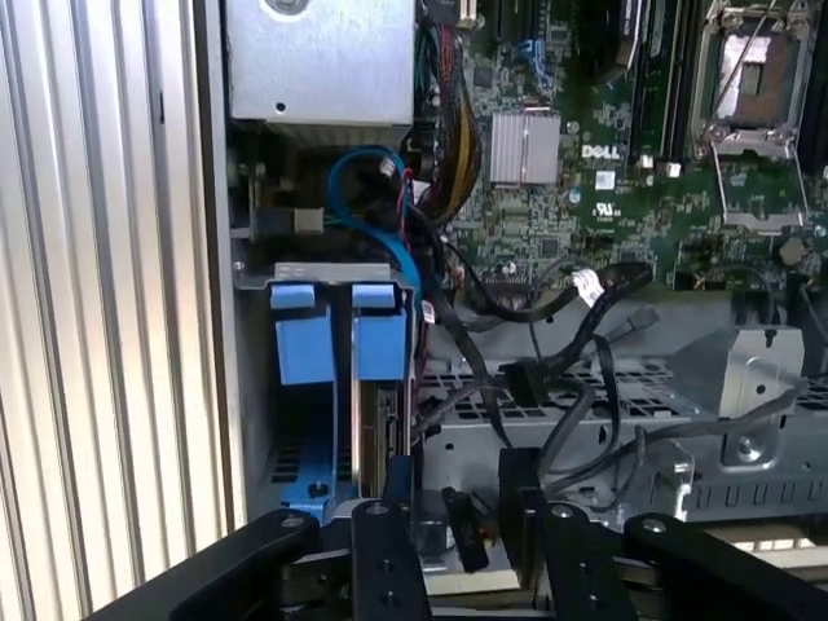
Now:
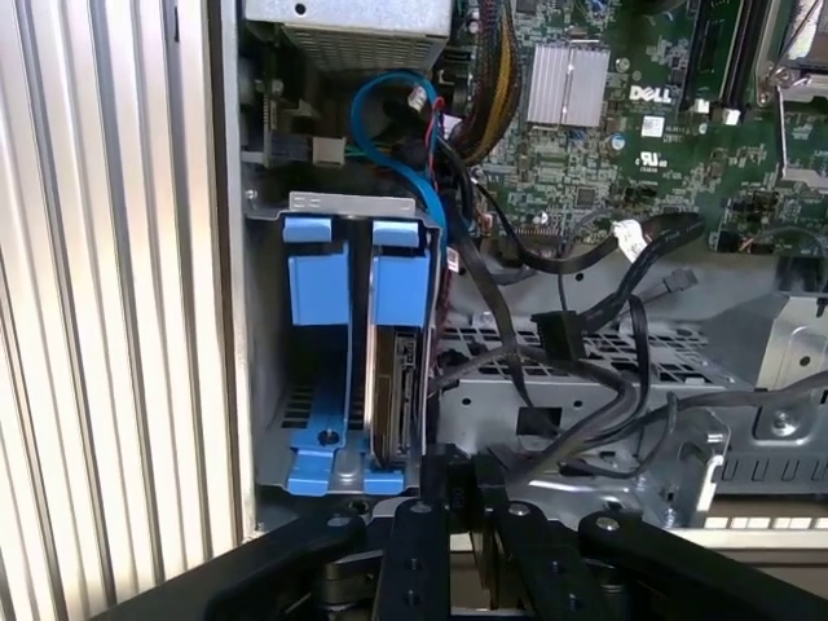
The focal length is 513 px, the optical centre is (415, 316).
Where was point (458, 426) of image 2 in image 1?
[442, 471]
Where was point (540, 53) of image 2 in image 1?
[497, 120]
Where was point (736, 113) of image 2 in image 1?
[677, 166]
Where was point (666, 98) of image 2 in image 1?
[615, 155]
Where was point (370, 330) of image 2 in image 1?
[354, 385]
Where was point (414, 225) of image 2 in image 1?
[390, 287]
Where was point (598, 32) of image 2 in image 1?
[548, 101]
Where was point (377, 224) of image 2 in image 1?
[356, 288]
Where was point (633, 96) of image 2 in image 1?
[585, 154]
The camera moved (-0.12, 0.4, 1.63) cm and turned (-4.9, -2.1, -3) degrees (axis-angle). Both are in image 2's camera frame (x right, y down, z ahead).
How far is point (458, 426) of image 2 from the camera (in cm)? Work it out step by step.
Same point in image 1: (442, 471)
Lens distortion: small
Without the rotation = (442, 471) rotated by (4.9, 2.1, 3) degrees = (453, 426)
Disparity in x = 453 - 458 = -5 px, too small to triangulate
Estimated depth ≈ 27.3 cm
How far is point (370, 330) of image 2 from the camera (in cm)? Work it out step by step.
Same point in image 1: (354, 385)
Lens distortion: small
Without the rotation = (354, 385) rotated by (4.9, 2.1, 3) degrees = (371, 338)
Disparity in y = 338 - 330 = 8 px, too small to triangulate
Estimated depth ≈ 20.0 cm
